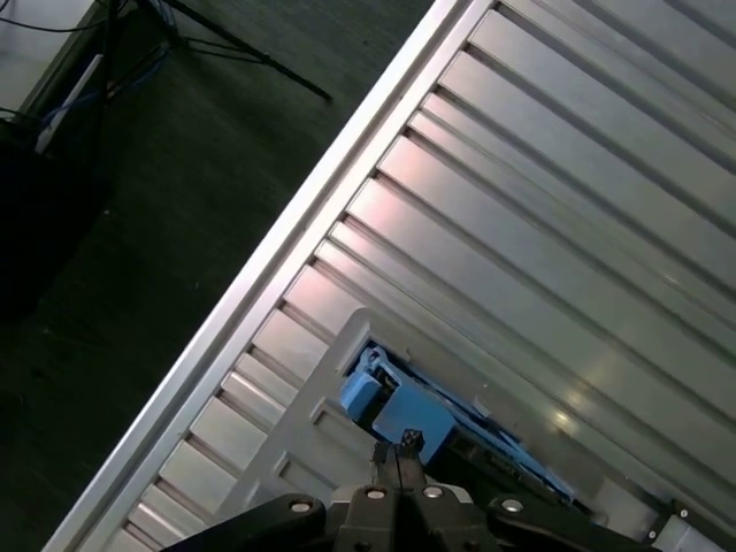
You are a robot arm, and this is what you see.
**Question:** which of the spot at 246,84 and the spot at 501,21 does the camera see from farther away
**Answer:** spot at 246,84

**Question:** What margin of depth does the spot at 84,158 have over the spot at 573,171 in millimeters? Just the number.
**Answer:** 817

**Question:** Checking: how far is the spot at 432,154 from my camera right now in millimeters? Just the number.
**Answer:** 341

